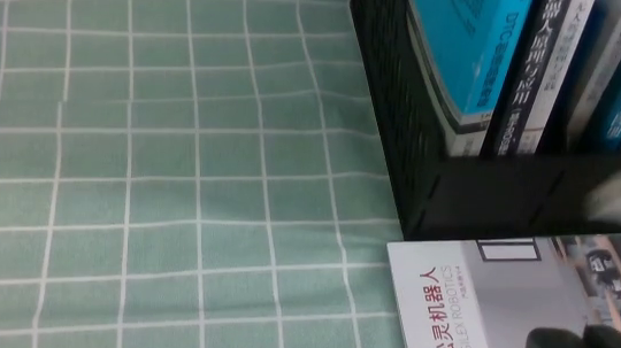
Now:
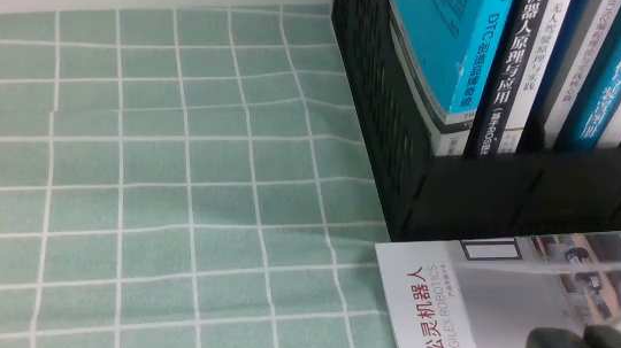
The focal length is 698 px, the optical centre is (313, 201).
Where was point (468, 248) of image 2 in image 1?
[485, 249]
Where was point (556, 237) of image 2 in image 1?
[577, 238]
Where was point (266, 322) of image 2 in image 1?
[272, 322]
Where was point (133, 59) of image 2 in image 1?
[145, 47]
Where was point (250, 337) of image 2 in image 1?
[255, 338]
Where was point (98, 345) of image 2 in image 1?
[100, 343]
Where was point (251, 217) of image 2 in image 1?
[260, 213]
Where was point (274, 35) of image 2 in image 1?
[290, 23]
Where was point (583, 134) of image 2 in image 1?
[608, 135]
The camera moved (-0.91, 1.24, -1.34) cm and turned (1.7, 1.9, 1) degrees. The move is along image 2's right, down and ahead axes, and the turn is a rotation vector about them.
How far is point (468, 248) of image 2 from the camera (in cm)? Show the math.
Match in image 1: (485, 249)
Lens distortion: small
Corrected for the turn = (485, 249) rotated by (-1.7, -1.9, -1) degrees = (462, 267)
Disparity in y = 267 - 248 = 19 px
Pixels from centre = 267 - 201 = 66 px
Depth = (focal length * move down - pixels from centre * move ahead) / disparity = (698 * 1.24 - 66 * (-1.34)) / 19 = (865.52 - (-88.44)) / 19 = 953.96 / 19 = 50.2 cm
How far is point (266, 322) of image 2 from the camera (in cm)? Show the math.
Match in image 1: (272, 322)
Lens distortion: small
Corrected for the turn = (272, 322) rotated by (-1.7, -1.9, -1) degrees = (251, 345)
Disparity in y = 345 - 322 = 23 px
Pixels from centre = 345 - 201 = 144 px
Depth = (focal length * move down - pixels from centre * move ahead) / disparity = (698 * 1.24 - 144 * (-1.34)) / 23 = (865.52 - (-192.96)) / 23 = 1058.48 / 23 = 46.0 cm
